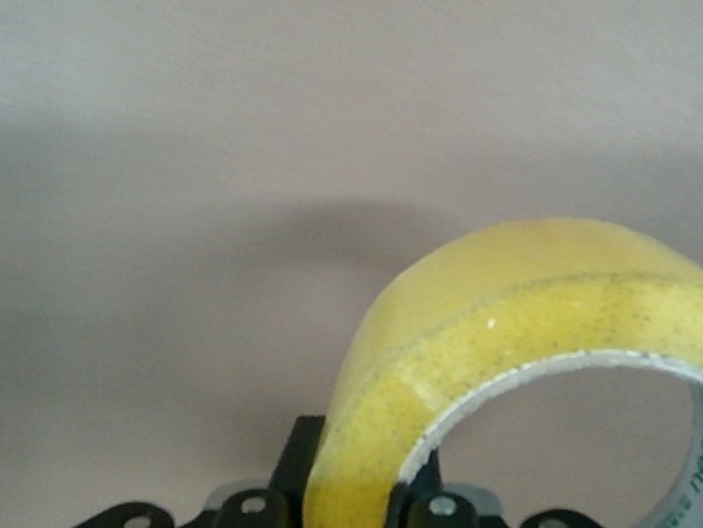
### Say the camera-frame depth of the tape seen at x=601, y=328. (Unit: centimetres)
Roughly 10.8 cm.

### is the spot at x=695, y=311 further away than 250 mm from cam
no

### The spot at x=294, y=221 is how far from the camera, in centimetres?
About 25.7 cm from the camera.

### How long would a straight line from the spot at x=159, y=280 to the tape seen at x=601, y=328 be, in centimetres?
About 19.4 cm, straight-line.

